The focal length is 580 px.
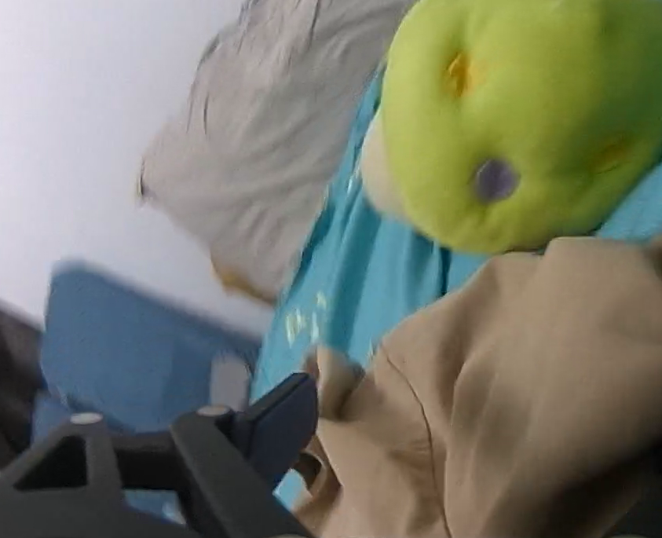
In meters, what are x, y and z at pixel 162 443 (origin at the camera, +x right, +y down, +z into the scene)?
(-0.029, 0.029, 0.092)

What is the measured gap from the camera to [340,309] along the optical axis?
1.494ft

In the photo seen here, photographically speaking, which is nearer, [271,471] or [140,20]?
[271,471]

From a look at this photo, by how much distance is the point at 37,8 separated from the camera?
990mm

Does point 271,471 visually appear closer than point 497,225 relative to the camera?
Yes

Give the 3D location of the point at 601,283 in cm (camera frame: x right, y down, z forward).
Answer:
(5.1, 0.3, 10.2)

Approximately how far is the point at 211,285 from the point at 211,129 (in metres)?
0.454

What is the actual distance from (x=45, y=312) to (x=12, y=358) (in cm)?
36.9

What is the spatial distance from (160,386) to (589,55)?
4.289 feet

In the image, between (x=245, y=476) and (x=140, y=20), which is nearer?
(x=245, y=476)

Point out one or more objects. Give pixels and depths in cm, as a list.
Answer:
- plush toy (528, 103): 18.1 cm

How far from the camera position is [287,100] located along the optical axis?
0.801m

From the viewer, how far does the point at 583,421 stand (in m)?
0.090

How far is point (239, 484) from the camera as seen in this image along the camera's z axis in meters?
0.076

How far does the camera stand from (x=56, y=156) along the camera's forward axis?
1138 mm

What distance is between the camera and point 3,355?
152.0 centimetres

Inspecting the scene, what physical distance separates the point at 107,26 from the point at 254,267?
1.814 ft

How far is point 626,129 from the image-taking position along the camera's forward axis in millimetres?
173
